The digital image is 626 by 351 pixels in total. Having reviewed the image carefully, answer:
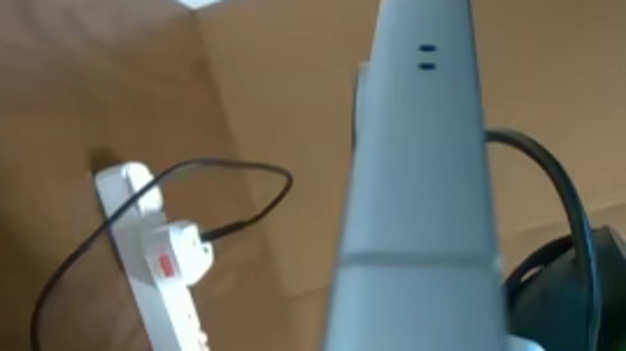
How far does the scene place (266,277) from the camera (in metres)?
1.005

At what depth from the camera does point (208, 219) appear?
858mm

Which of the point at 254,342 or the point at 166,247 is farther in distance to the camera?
the point at 254,342

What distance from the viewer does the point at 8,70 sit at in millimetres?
559

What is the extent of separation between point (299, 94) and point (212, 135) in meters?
0.137

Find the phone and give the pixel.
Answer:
[413, 319]

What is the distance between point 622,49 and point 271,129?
473 millimetres

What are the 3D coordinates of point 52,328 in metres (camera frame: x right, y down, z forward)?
(-0.165, 0.100, 0.506)

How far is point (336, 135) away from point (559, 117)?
29.6 cm

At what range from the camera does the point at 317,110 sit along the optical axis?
1.033m

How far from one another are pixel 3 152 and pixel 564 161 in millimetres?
683

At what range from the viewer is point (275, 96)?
1046 millimetres

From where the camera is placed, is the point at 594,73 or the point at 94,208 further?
the point at 594,73

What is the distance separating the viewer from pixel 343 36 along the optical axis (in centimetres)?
101.9

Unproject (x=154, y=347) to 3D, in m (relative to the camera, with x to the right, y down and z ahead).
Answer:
(-0.126, 0.140, 0.626)

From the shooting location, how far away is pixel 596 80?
941 millimetres

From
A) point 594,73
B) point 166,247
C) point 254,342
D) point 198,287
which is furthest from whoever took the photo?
point 594,73

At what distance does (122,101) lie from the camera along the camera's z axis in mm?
734
